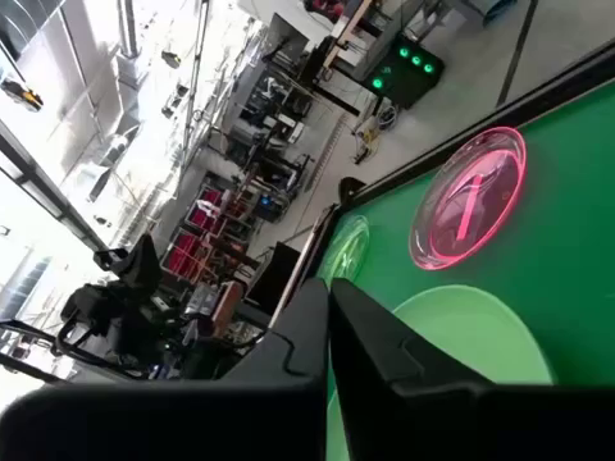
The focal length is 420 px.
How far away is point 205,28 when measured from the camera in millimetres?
4391

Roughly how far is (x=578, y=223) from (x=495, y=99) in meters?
2.427

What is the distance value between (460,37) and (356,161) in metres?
1.363

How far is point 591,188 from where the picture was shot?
0.979 ft

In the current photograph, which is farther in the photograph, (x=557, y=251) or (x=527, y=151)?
(x=527, y=151)

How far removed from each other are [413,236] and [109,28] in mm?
4166

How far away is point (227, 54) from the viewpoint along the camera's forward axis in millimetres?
4444

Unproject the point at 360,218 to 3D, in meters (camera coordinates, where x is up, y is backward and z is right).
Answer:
(0.021, -0.726, 0.091)

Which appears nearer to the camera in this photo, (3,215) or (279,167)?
(3,215)

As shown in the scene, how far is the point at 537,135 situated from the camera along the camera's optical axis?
0.390 m

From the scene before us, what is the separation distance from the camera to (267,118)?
4.603m

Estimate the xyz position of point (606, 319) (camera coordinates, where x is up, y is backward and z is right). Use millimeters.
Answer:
(-50, -239, 169)

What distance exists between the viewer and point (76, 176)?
13.697 feet

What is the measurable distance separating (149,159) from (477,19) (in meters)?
3.318

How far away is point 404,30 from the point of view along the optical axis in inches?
137.99

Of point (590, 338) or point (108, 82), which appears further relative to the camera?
point (108, 82)

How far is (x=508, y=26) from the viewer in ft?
9.146

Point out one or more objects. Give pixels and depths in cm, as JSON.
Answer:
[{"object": "light green plate", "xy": [459, 338], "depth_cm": 30.2}, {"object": "small pink plate", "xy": [472, 197], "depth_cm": 42.7}]
